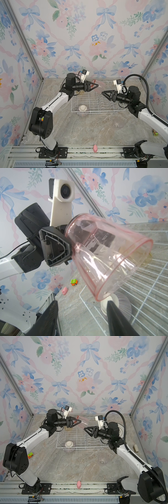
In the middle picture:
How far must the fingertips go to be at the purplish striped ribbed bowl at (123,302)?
Straight-line range from the fingertips to the purplish striped ribbed bowl at (123,302): 265 millimeters.
